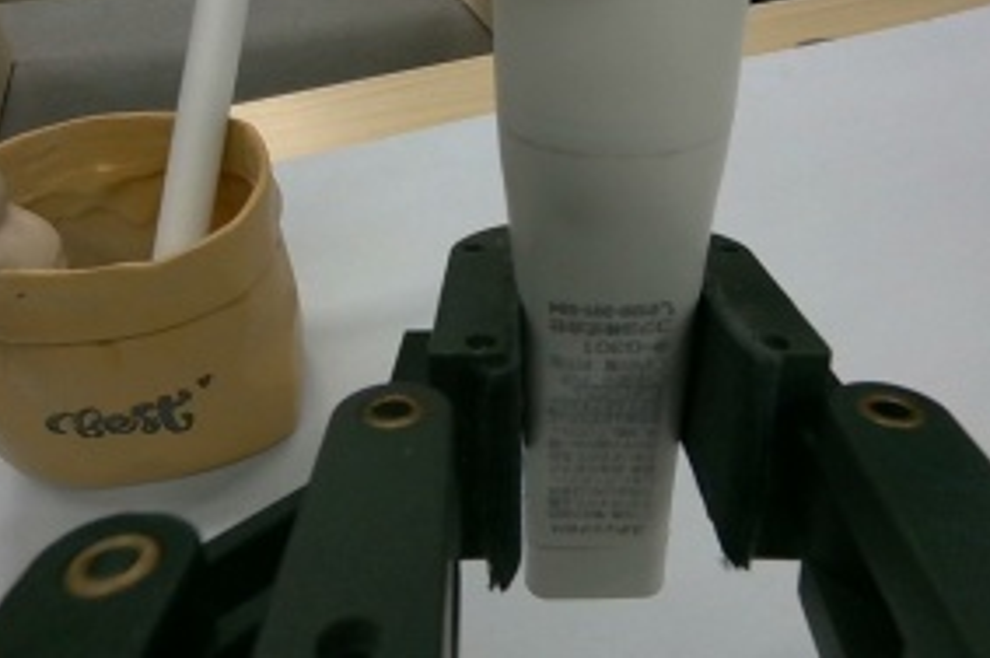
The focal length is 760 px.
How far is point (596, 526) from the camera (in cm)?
9.6
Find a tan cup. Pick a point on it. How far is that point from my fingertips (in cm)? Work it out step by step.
Where the fingertips would meet: pixel (595, 289), depth ≈ 11.4 cm
Tan cup: pixel (131, 351), depth ≈ 16.9 cm
Ahead = object depth - fingertip depth = 16.9 - 11.4 = 5.5 cm
Right of the fingertips ≈ -9.9 cm
Down from the fingertips ≈ 1.8 cm
Straight-line distance = sqrt(ahead^2 + right^2 + down^2) = sqrt(5.5^2 + (-9.9)^2 + 1.8^2) = 11.5 cm
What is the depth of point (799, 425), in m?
0.074
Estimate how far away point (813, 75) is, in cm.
39.6
